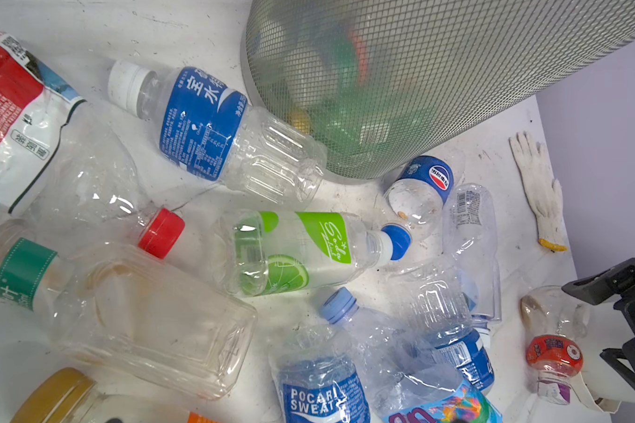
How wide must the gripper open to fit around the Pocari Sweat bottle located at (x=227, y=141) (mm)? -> approx. 64 millimeters
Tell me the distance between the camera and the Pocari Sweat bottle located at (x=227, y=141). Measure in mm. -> approx. 221 millimeters
